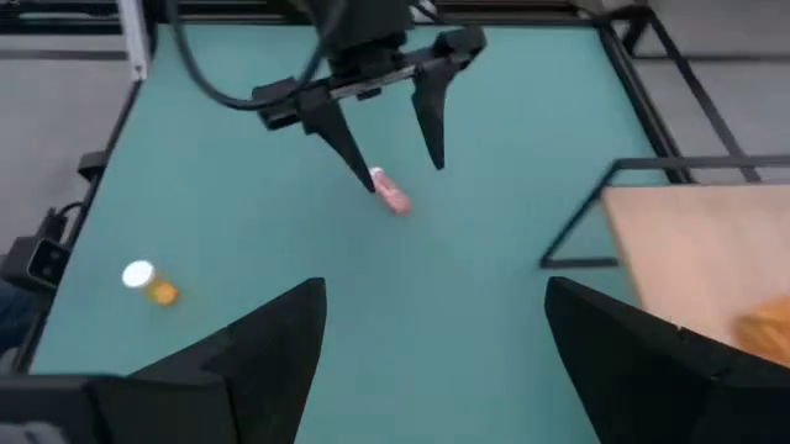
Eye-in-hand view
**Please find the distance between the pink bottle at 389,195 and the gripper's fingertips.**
14.7 in, roughly.

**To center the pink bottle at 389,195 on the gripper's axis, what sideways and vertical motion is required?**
It's 0.8 in to the left and 3.2 in down in the gripper's frame.

